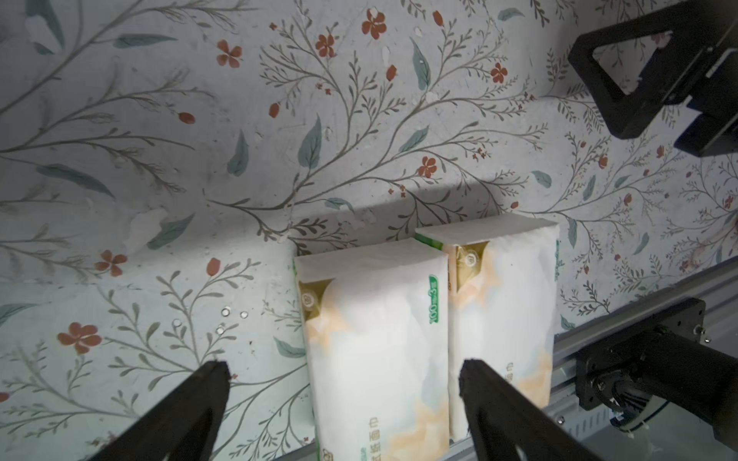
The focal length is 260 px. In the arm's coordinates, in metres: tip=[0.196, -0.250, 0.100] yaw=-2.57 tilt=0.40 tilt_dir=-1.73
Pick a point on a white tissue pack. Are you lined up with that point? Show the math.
White tissue pack: pixel (373, 292)
Spot straight below the gripper: (330, 318)
Offset right in the picture ≈ 0.023 m
Offset up in the picture ≈ 0.011 m
Picture right, in the arm's axes = (cos(yaw), sin(yaw)) = (cos(-2.57), sin(-2.57)) = (-0.841, -0.541)
Picture up, in the arm's axes = (-sin(yaw), cos(yaw)) = (0.541, -0.841)
Move = offset right × picture right + offset up × picture up = 0.023 × (-0.841, -0.541) + 0.011 × (0.541, -0.841) = (-0.013, -0.022) m
Target = tip + move = (0.196, -0.250) + (-0.013, -0.022) = (0.183, -0.272) m
Length of the move = √((-0.013)² + (-0.022)²) = 0.026 m
Lined up (within 0.02 m)? 0.026 ≥ 0.02, so no
